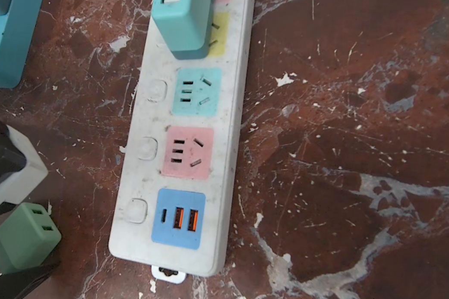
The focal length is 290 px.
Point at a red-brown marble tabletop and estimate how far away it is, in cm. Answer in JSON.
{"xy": [409, 124], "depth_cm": 19.0}
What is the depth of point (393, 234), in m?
0.181
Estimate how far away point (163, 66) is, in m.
0.224
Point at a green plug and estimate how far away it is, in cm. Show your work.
Position in the image: (26, 242)
Edges: (3, 222), (45, 259)
Size in the image = √((45 - 3)² + (259 - 222)²) = 56 px
True size ≈ 4.6 cm
Distance from the camera = focal length × true size / size in the image = 290 × 4.6 / 56 = 23.8 cm
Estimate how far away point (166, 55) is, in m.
0.224
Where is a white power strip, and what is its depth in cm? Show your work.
Position in the image: (235, 78)
Edges: (139, 81), (243, 93)
Size in the image = √((243 - 139)² + (93 - 81)²) = 105 px
True size ≈ 8.0 cm
Distance from the camera = focal length × true size / size in the image = 290 × 8.0 / 105 = 22.1 cm
